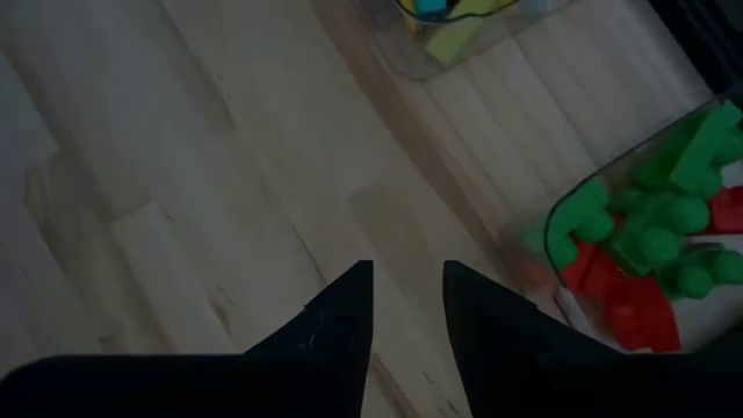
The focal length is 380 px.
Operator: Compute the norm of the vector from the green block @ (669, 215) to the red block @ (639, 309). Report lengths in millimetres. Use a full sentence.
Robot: Measured point to point, the green block @ (669, 215) and the red block @ (639, 309) are 70 mm apart.
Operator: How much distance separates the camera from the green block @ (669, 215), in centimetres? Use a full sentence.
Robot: In this image, the depth of the green block @ (669, 215) is roughly 26.1 cm.
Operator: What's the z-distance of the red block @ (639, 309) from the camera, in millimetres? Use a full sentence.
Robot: The estimated depth of the red block @ (639, 309) from the camera is 270 mm.
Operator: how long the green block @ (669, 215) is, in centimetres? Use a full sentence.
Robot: The overall length of the green block @ (669, 215) works out to 6.7 cm.
